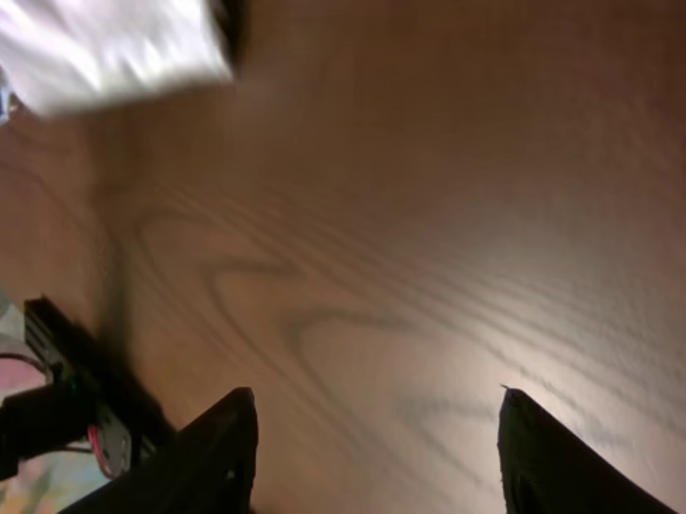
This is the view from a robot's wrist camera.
The gripper should point straight at the white fabric at (89, 54). How far must it move in each in-plane direction? Answer in cm.

Left 19.7 cm; up 6.5 cm.

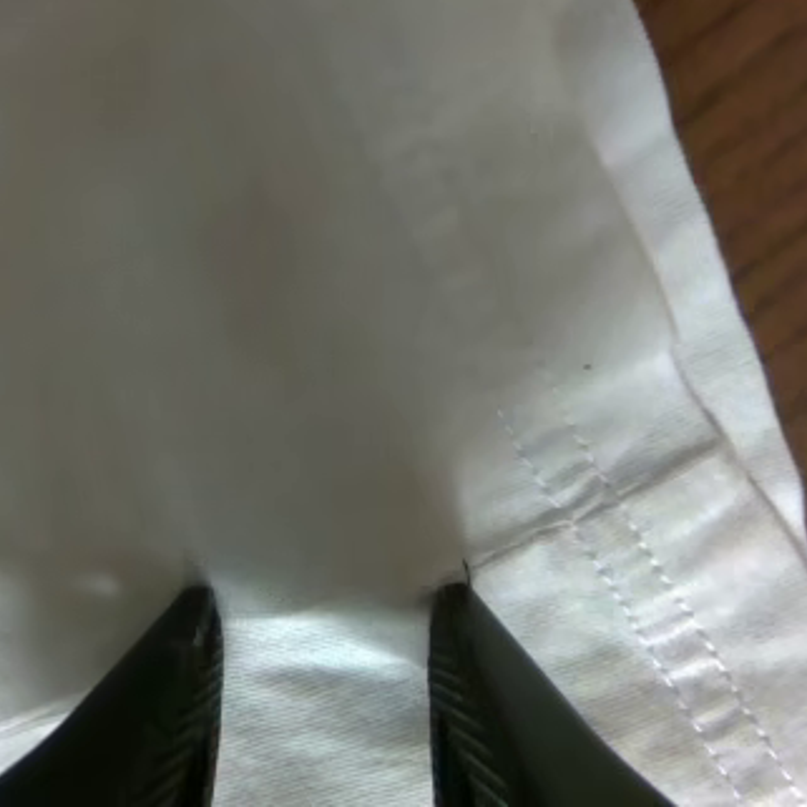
The gripper should point straight at the white fabric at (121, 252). How far must it move in each in-plane direction? Answer in cm.

Left 2.0 cm; up 4.6 cm.

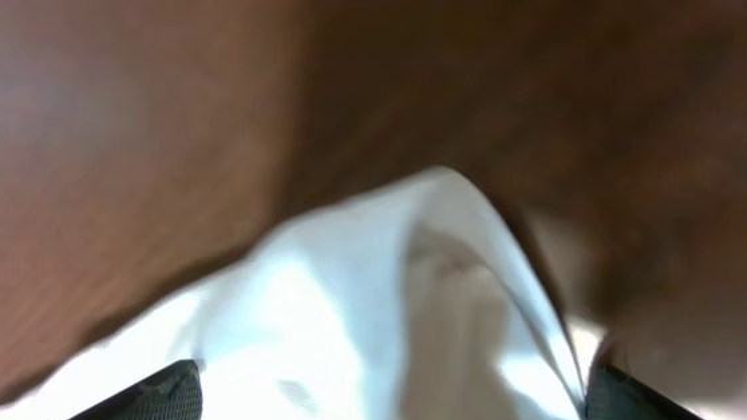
The gripper should point straight at the white fabric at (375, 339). How far must it move in each in-plane direction? Answer in cm.

Left 0.5 cm; up 0.4 cm.

